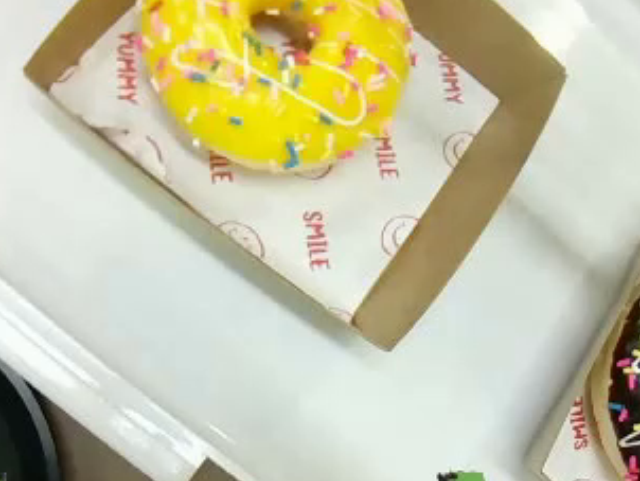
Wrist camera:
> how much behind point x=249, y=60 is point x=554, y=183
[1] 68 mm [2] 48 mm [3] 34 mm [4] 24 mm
[1]
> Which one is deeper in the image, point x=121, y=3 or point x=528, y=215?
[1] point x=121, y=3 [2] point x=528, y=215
[2]
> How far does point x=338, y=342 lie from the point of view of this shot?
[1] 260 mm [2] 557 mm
[1]
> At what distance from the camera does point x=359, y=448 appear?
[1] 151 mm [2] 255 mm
[2]
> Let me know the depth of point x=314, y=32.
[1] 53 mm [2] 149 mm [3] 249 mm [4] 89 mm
[3]
